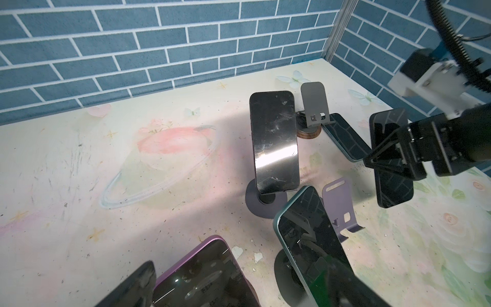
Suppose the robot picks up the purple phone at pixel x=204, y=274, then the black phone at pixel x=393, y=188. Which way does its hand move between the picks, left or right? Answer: Right.
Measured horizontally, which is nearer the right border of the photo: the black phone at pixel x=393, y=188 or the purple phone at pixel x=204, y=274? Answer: The black phone.
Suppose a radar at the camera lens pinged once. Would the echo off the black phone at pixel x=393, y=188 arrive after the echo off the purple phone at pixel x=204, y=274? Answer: Yes.
